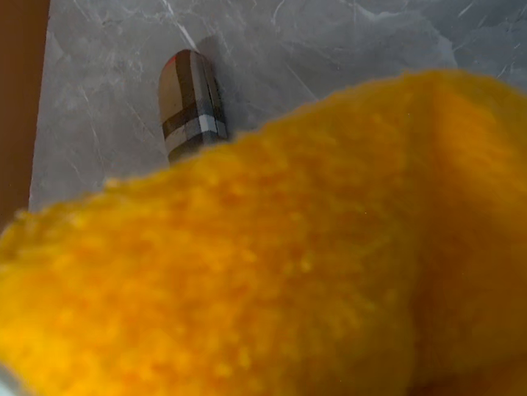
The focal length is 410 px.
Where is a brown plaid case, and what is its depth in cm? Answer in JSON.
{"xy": [190, 104], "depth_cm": 40.1}
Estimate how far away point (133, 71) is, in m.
0.54
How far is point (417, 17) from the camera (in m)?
0.30
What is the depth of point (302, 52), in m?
0.37
